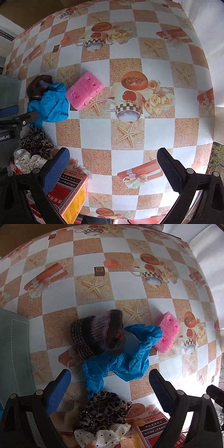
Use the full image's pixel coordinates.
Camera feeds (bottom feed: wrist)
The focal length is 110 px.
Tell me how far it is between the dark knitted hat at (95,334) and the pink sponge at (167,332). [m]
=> 0.126
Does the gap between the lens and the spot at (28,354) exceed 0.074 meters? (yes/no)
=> Yes.
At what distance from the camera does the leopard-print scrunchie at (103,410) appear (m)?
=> 0.129
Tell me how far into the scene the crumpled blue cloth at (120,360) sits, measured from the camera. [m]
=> 0.128
